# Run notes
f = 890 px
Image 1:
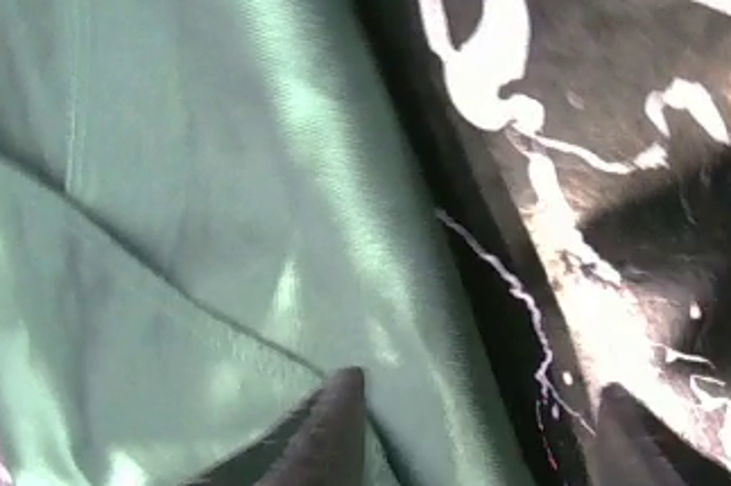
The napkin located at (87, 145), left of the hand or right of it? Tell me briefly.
Looks like left.

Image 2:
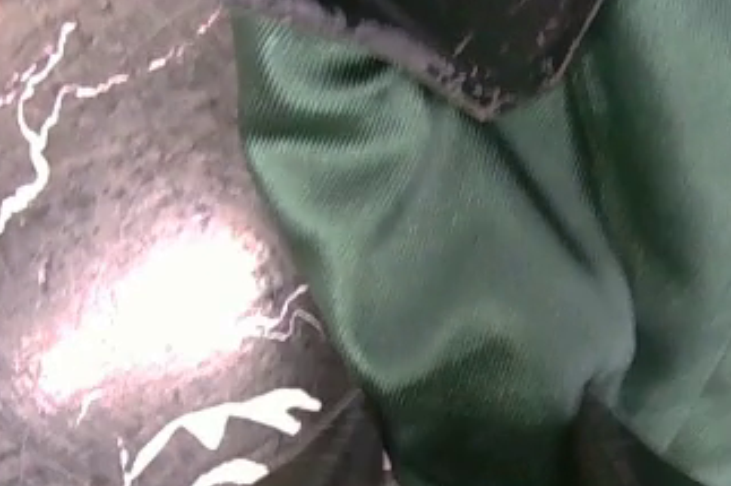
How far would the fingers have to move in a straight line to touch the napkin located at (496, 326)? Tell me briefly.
22 millimetres.

